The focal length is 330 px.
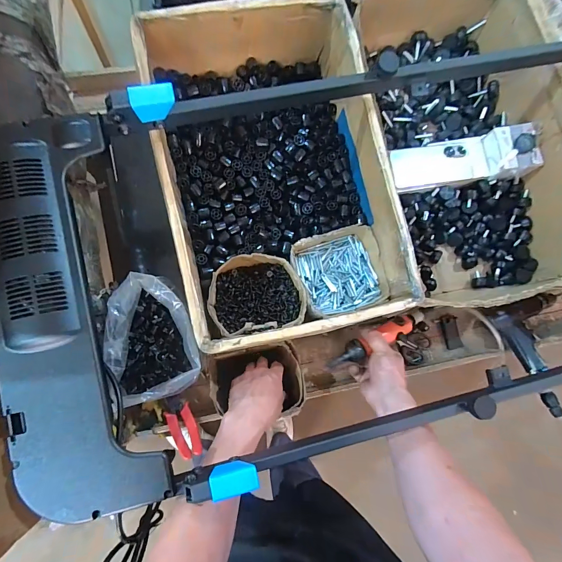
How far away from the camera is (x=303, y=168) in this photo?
64.7 cm

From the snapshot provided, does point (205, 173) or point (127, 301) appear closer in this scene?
point (127, 301)

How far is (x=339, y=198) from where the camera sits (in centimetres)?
63.6

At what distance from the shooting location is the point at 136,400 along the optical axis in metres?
0.433

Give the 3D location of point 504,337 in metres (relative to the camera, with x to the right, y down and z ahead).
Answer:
(0.461, 0.123, 0.697)

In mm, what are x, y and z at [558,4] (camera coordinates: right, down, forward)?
(539, -534, 713)

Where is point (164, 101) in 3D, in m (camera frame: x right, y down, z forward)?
(-0.152, -0.226, 0.431)

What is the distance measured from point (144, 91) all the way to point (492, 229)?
67.0 cm

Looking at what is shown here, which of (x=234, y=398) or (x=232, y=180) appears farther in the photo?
(x=232, y=180)

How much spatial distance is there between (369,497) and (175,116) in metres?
1.098

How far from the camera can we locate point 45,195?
38.7 centimetres

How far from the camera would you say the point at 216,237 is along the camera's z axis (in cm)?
60.7

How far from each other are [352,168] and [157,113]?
36.1 cm

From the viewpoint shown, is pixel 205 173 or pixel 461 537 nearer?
pixel 461 537

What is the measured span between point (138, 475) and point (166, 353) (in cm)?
18.4

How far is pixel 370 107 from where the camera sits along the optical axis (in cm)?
54.3

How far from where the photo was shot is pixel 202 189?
24.11 inches

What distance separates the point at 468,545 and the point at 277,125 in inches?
26.98

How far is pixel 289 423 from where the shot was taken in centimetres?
120.7

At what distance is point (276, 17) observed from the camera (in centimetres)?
57.5

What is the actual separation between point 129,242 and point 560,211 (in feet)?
2.791

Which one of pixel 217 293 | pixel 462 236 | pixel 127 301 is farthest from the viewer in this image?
pixel 462 236

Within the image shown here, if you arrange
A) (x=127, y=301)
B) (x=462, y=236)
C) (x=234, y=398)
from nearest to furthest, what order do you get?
1. (x=127, y=301)
2. (x=234, y=398)
3. (x=462, y=236)
